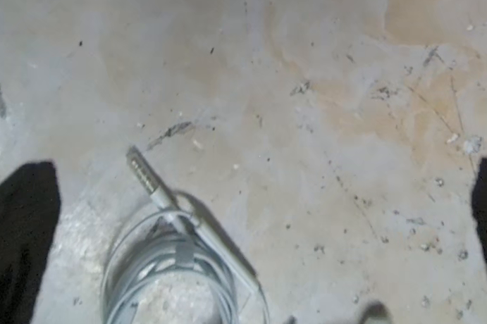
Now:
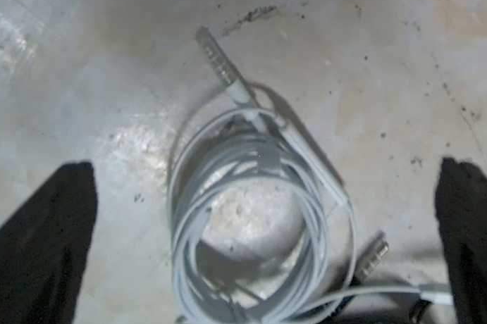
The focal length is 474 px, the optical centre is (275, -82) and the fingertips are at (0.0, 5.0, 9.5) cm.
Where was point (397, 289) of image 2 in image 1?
out of view
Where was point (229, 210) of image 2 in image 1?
[156, 306]
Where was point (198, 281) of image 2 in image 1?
out of view
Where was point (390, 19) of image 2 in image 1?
[287, 124]
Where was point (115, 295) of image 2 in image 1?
out of view
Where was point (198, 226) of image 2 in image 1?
[125, 320]
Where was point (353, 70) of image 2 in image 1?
[258, 171]
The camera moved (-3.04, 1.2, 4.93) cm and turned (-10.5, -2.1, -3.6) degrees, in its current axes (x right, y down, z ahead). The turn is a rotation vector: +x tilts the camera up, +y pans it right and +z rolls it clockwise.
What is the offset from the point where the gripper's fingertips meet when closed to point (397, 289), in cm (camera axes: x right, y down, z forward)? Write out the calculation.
Match in image 1: out of view, so can't triangulate
Estimated depth ≈ 15.3 cm
Right of the camera ≈ 4.0 cm
Down from the camera ≈ 11.3 cm
Offset = (right, down, depth) − fingertips = (4.0, 11.3, 15.3) − (0.0, 5.0, 9.5) = (4.0, 6.3, 5.8) cm
Would the fingertips close on that exact spot? no
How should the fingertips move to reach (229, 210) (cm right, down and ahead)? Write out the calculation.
Match in image 1: (156, 306)
Lens distortion: small
Without the rotation = (156, 306) rotated by (10.5, 2.1, 3.6) degrees = (168, 170)
Disparity in x = 168 − 229 = -61 px
Pixels from centre = 168 − 275 = -107 px
Depth = (focal length × move right − pixels from centre × move ahead) ÷ disparity = (474 × (-3.04) − (-107) × 4.93) ÷ (-61) = (-1440.96 − (-527.51)) ÷ (-61) = -913.45 ÷ (-61) = 15.0 cm
Right of the camera ≈ -1.4 cm
Down from the camera ≈ 8.7 cm
Offset = (right, down, depth) − fingertips = (-1.4, 8.7, 15.0) − (0.0, 5.0, 9.5) = (-1.4, 3.7, 5.5) cm
Would the fingertips close on that exact spot? no
